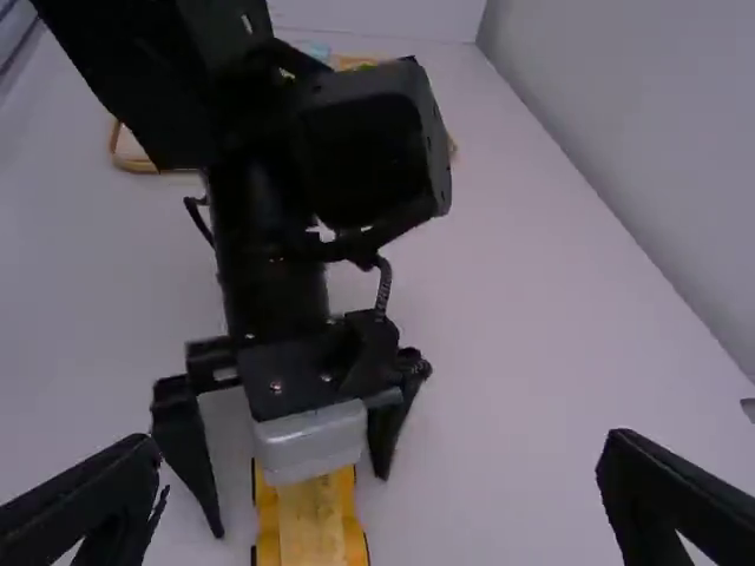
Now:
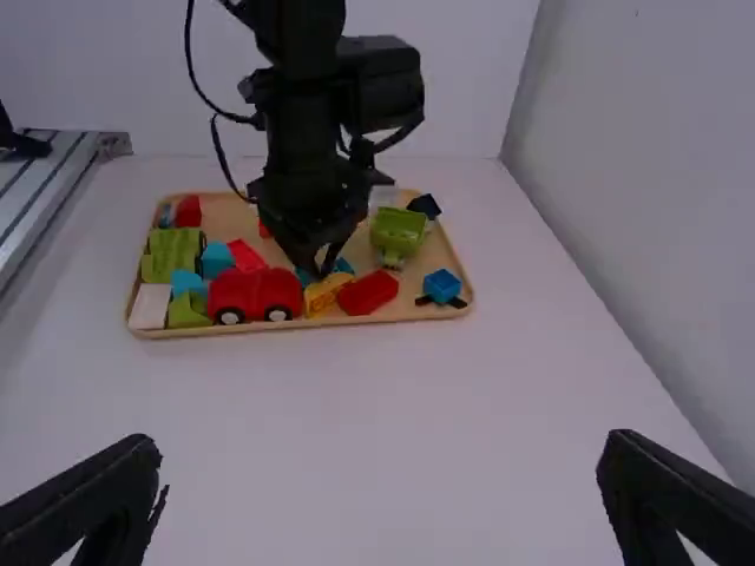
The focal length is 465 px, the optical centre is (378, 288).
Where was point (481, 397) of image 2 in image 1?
[468, 232]
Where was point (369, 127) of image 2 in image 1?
moved
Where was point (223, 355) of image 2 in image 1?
hidden
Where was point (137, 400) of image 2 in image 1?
[133, 223]
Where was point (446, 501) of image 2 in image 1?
[441, 307]
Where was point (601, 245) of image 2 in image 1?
[575, 115]
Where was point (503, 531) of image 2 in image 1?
[493, 329]
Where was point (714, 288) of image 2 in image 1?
[680, 133]
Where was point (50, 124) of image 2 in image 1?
out of view
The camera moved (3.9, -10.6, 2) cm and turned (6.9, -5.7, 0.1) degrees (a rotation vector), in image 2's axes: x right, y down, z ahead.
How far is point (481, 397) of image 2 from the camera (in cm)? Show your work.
Match in image 1: (468, 232)
Lens distortion: small
Without the rotation = (468, 232) rotated by (-6.9, 5.7, -0.1) degrees = (516, 287)
Shift in y = 287 − 397 = -110 px
Pixels from centre = 287 − 288 = -1 px
Depth = (focal length × move down − pixels from centre × move ahead) ÷ shift = (465 × (-10.6) − (-1) × 2) ÷ (-110) = (-4929 − (-2)) ÷ (-110) = -4927 ÷ (-110) = 44.8 cm
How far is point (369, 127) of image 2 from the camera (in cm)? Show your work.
Match in image 1: it moved, so can't triangulate
Depth by eye ≈ 37.3 cm
